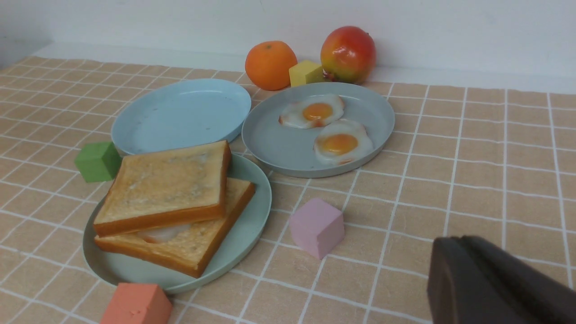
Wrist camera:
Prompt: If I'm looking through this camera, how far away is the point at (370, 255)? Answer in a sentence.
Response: As far as I can tell, the point at (370, 255) is 35.9cm from the camera.

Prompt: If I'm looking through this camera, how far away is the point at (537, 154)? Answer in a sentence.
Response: As far as I can tell, the point at (537, 154) is 43.0cm from the camera.

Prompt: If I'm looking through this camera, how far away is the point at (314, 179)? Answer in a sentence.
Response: As far as I can tell, the point at (314, 179) is 44.4cm from the camera.

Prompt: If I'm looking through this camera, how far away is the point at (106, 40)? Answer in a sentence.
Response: As far as I can tell, the point at (106, 40) is 80.0cm from the camera.

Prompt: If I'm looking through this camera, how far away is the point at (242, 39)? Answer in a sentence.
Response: As far as I can tell, the point at (242, 39) is 68.2cm from the camera.

